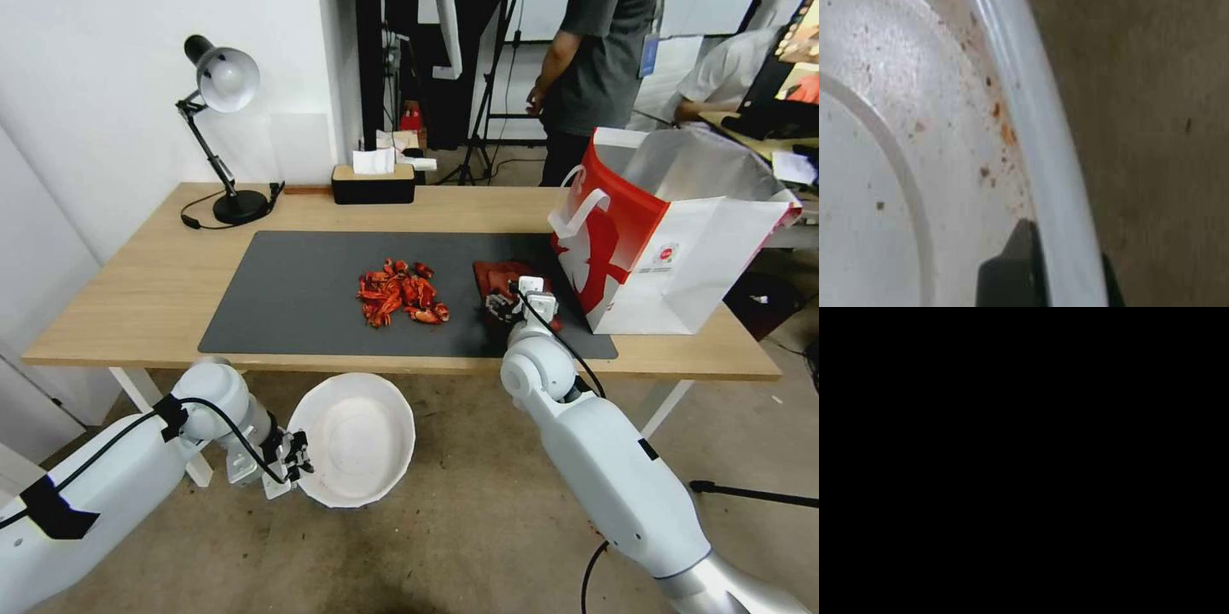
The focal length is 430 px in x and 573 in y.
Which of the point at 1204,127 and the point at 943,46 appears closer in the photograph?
the point at 943,46

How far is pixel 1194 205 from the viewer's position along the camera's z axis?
684 mm

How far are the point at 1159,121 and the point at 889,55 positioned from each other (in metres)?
0.59

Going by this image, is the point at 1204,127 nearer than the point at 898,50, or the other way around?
the point at 898,50

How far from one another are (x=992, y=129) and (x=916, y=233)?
42 millimetres

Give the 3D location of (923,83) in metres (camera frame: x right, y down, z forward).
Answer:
(-0.036, -0.019, 0.156)

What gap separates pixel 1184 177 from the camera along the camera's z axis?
0.68 m

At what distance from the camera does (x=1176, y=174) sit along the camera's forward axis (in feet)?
2.26

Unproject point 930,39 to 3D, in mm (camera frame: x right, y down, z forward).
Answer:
(-33, -30, 154)

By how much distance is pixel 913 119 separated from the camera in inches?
6.20

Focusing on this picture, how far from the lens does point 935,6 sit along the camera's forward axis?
153 mm

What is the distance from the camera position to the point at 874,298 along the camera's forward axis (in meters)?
0.16

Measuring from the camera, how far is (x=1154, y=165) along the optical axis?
0.70 m

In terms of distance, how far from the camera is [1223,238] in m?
0.68

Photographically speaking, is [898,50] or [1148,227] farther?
[1148,227]

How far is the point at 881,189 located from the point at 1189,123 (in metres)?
0.60

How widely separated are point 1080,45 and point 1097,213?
20.9cm

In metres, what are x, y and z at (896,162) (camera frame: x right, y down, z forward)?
(-0.047, 0.003, 0.159)

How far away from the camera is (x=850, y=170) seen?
0.16 meters

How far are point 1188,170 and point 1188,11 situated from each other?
0.18 meters
